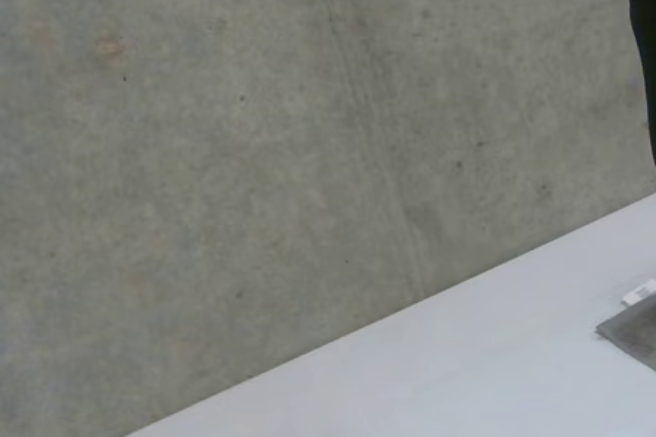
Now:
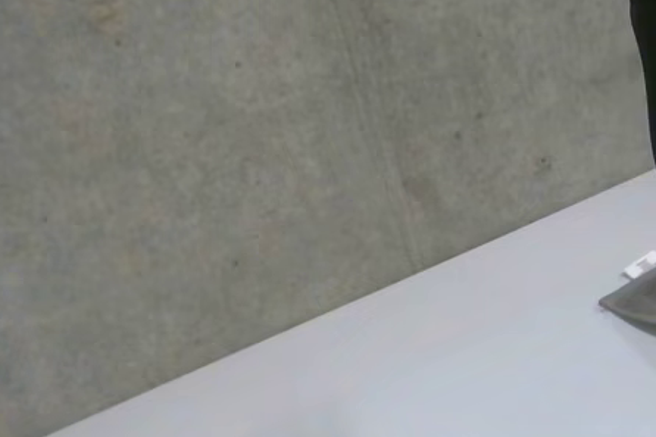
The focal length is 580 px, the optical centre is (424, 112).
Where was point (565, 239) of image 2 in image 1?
[566, 266]
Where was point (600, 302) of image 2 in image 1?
[598, 329]
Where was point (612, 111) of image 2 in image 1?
[611, 137]
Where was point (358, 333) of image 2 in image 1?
[361, 363]
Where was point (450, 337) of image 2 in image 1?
[453, 368]
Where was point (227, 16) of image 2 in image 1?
[231, 51]
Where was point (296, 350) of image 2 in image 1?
[300, 382]
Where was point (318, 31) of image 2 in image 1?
[321, 64]
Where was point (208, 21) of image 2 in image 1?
[213, 56]
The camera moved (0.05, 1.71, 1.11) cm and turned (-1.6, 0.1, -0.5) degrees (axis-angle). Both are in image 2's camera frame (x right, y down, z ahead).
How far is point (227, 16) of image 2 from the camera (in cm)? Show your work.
Match in image 1: (231, 51)
Lens distortion: small
Without the rotation = (231, 51) rotated by (1.6, -0.1, 0.5) degrees = (230, 33)
Parallax in y = 33 - 16 = 17 px
Pixels from centre = 33 - 112 = -79 px
Depth = (focal length * move down - pixels from centre * move ahead) / parallax = (580 * 1.71 - (-79) * 1.11) / 17 = (991.8 - (-87.69)) / 17 = 1079.49 / 17 = 63.5 cm
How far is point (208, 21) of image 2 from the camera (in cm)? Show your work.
Match in image 1: (213, 56)
Lens distortion: small
Without the rotation = (213, 56) rotated by (1.6, -0.1, 0.5) degrees = (212, 38)
Parallax in y = 38 - 21 = 17 px
Pixels from centre = 38 - 112 = -74 px
Depth = (focal length * move down - pixels from centre * move ahead) / parallax = (580 * 1.71 - (-74) * 1.11) / 17 = (991.8 - (-82.14)) / 17 = 1073.94 / 17 = 63.2 cm
